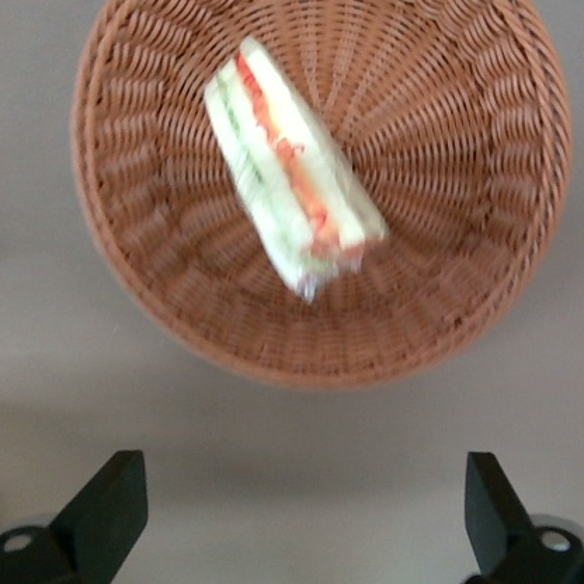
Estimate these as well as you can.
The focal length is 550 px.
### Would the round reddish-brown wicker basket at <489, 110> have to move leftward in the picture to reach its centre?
yes

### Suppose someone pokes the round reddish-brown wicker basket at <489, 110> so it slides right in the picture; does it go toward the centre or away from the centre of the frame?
away from the centre

